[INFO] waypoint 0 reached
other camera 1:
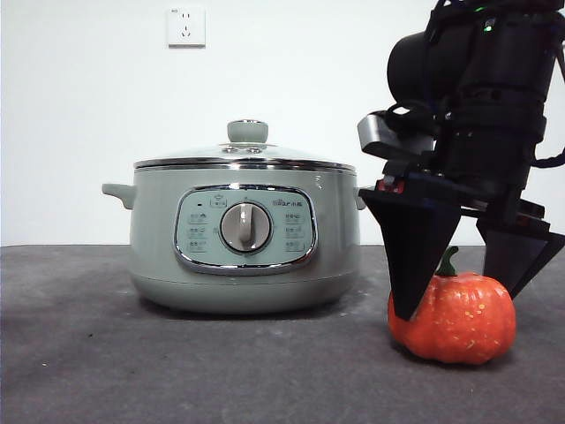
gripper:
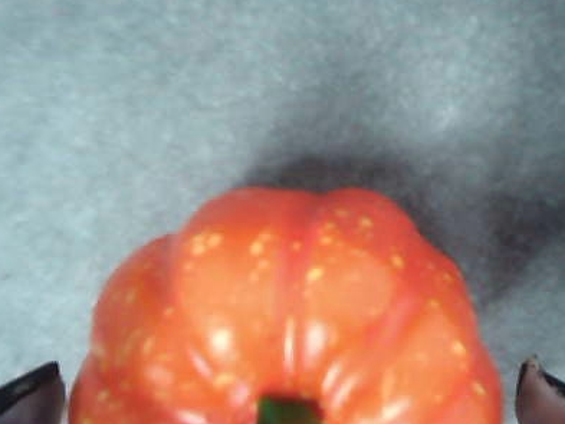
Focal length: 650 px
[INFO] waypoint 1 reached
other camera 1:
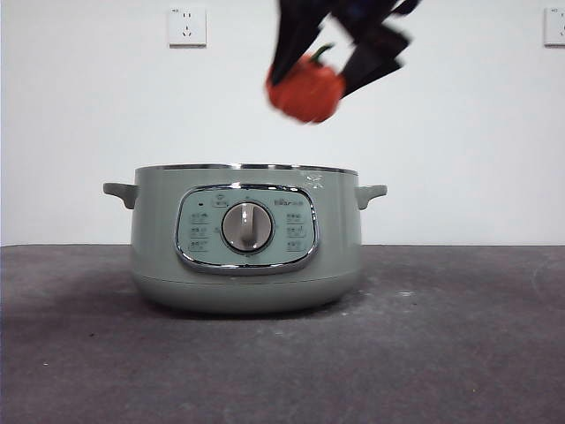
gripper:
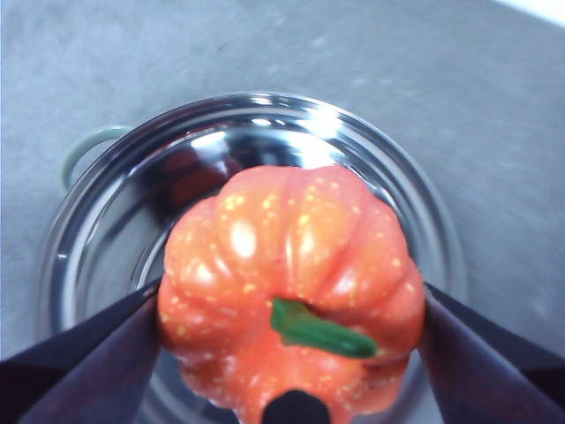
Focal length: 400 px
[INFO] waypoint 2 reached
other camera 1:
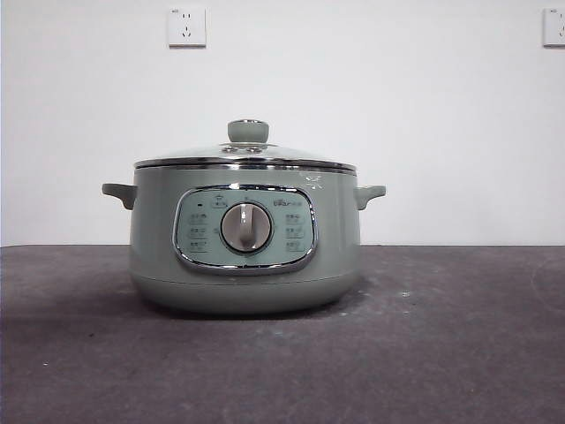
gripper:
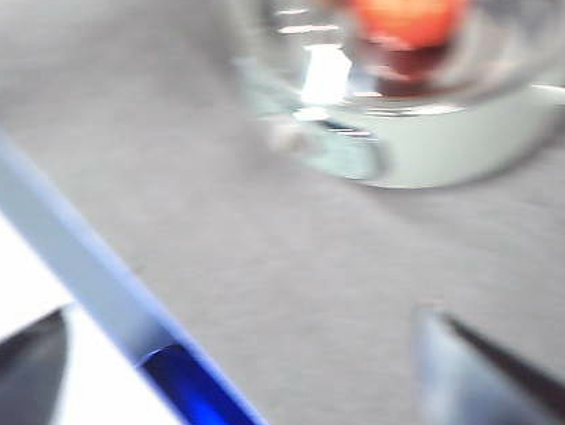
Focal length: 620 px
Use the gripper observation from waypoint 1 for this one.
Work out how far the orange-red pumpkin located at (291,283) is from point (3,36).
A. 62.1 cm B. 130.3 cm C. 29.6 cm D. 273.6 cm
A. 62.1 cm
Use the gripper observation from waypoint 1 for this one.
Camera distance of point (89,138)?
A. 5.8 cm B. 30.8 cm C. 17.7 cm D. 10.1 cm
B. 30.8 cm
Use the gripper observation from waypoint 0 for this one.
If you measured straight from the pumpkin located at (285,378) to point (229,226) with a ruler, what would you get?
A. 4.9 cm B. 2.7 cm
B. 2.7 cm
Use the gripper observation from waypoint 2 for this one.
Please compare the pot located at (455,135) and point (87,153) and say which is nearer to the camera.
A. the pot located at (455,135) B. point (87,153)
A. the pot located at (455,135)
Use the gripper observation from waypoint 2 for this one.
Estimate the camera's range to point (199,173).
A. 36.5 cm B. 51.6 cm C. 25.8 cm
B. 51.6 cm
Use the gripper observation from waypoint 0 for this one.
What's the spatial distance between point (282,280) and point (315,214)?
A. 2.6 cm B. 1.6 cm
B. 1.6 cm
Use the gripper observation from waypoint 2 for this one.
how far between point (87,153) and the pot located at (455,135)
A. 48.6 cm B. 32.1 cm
B. 32.1 cm
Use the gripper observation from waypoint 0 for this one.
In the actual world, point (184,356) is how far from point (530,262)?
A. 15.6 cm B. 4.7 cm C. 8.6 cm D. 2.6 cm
C. 8.6 cm
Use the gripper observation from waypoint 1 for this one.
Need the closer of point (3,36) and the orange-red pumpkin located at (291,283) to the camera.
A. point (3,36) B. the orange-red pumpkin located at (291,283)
B. the orange-red pumpkin located at (291,283)
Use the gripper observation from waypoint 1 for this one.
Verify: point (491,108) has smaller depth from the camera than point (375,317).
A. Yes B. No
B. No
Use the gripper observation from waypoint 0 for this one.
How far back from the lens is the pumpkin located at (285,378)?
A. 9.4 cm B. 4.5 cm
A. 9.4 cm
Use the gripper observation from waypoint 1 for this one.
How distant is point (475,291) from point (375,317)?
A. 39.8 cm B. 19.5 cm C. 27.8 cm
C. 27.8 cm
